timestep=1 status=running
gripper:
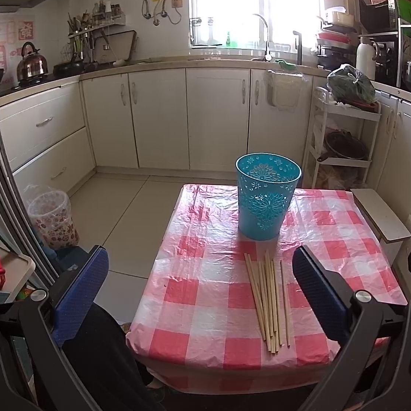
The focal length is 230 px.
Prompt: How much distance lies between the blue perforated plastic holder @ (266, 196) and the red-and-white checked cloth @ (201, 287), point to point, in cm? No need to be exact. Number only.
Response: 20

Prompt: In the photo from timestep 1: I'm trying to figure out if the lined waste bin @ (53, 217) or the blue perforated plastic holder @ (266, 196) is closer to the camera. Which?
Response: blue perforated plastic holder

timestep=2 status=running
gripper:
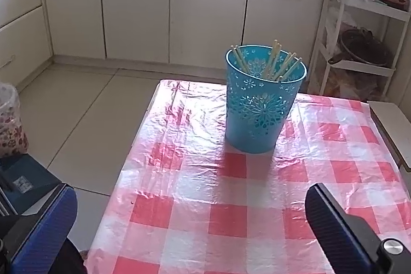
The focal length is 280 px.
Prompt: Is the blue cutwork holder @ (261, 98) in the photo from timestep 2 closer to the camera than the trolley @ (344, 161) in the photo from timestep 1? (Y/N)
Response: Y

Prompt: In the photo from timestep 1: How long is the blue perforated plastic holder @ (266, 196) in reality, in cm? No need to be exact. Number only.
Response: 19

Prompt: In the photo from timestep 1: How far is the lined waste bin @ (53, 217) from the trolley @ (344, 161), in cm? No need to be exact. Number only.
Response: 146

